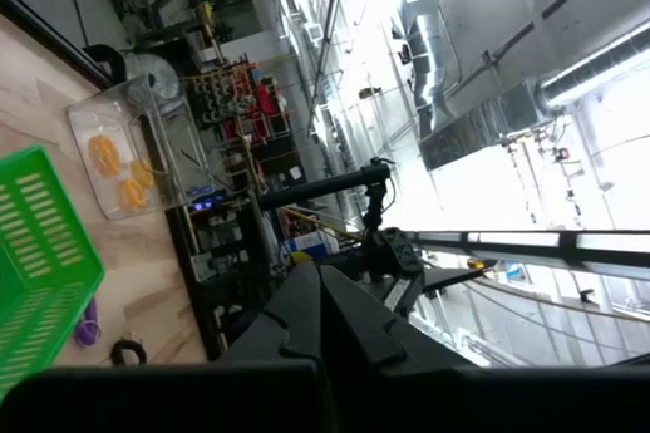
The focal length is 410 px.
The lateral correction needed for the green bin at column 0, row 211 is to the left.
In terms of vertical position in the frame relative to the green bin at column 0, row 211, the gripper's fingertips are further down.
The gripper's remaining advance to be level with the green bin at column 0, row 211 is 19 centimeters.
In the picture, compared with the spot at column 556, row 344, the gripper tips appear higher.
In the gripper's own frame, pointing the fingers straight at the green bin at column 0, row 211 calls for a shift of 23 centimeters to the left and 5 centimeters down.
